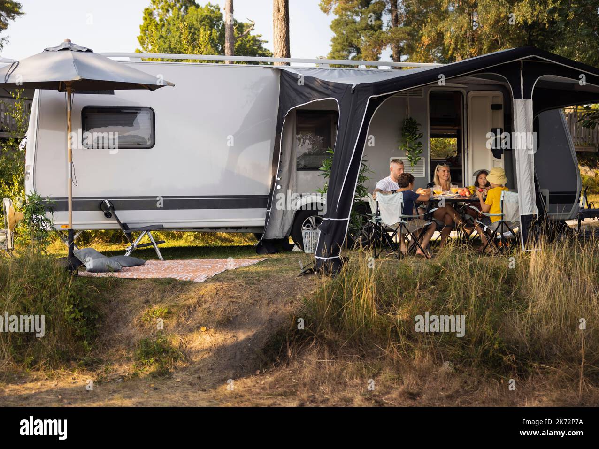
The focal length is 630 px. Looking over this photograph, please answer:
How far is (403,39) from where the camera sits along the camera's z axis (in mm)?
27283

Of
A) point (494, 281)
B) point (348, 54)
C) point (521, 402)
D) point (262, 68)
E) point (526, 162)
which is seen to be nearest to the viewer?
point (521, 402)

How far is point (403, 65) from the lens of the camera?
32.9ft

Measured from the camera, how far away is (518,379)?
535cm

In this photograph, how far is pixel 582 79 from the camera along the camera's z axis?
7615 mm

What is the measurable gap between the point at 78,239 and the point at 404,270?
670cm

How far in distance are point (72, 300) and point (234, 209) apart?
3.45 metres

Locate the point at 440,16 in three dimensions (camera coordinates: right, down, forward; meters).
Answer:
(5.59, -8.29, 24.87)

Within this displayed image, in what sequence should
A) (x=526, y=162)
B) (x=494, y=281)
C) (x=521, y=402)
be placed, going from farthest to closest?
(x=526, y=162) > (x=494, y=281) > (x=521, y=402)

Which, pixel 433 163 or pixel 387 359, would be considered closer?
pixel 387 359

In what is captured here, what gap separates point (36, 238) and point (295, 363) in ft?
13.6

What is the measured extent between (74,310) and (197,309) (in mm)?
1191

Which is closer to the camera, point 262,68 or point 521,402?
point 521,402

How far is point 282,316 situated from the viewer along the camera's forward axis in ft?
19.8

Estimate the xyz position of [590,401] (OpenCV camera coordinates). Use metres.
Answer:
(2.35, 1.43, 5.04)

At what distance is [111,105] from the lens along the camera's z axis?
880 centimetres

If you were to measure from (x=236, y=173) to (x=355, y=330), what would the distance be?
162 inches

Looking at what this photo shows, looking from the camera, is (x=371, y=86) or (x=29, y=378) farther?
(x=371, y=86)

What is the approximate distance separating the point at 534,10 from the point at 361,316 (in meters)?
17.5

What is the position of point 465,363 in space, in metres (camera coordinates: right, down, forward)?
(1.46, 1.23, 5.51)

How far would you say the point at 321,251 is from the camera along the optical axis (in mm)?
6777
